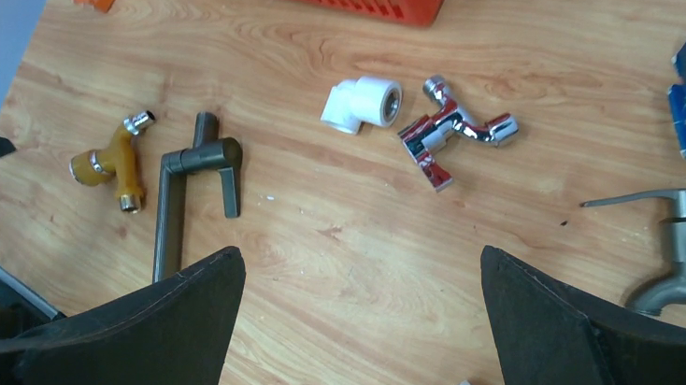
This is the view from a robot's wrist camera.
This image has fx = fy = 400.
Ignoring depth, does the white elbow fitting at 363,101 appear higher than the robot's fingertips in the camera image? yes
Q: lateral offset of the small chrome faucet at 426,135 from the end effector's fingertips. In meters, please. right 0.054 meters
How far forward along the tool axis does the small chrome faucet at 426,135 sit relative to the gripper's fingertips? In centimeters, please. ~15.7 centimeters
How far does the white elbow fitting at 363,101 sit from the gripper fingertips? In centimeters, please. ~20.1 centimeters
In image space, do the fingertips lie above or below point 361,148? below
